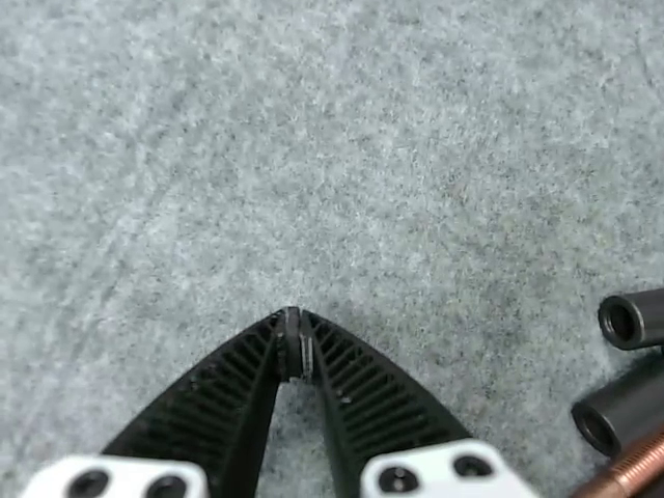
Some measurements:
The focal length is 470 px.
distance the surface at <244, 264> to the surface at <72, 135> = 6.2 cm.
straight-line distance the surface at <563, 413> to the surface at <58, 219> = 16.1 cm.
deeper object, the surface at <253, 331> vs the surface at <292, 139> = The surface at <292, 139>.
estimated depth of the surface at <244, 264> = 14.0 cm.
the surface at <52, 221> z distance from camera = 13.4 cm.
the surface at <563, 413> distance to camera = 14.5 cm.
